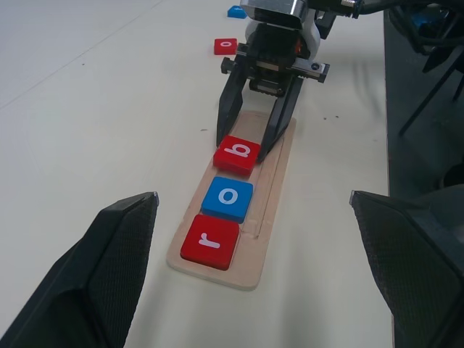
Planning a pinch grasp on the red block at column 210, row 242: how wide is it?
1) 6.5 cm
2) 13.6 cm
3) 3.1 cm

3

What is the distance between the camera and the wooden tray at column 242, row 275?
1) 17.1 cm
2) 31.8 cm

1

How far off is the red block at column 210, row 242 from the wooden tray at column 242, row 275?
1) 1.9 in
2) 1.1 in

2

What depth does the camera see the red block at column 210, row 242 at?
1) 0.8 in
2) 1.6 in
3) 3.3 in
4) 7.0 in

4

